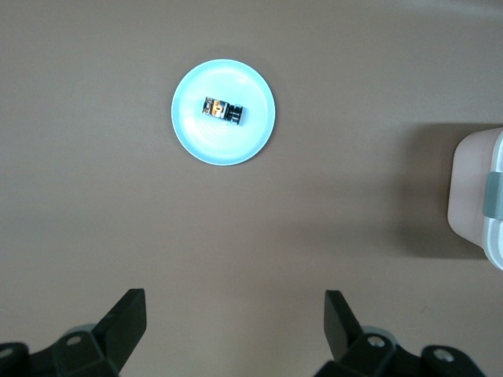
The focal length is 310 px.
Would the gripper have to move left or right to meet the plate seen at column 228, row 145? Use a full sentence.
Horizontally, the plate is offset from the gripper to the left.

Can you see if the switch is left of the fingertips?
yes

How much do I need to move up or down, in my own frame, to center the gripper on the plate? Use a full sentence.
According to the wrist camera, the plate sits relative to the claw's center line at 0.112 meters up.

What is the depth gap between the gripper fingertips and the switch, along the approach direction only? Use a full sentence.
The approach-axis offset between the TCP and the switch is 0.372 meters.

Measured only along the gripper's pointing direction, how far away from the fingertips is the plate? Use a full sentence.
The plate lies ahead of the gripper tips, along the gripper axis, by 0.410 meters.

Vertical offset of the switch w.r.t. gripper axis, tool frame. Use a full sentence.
The gripper's vertical error to the switch, expressed in its own frame, is 0.170 meters up.

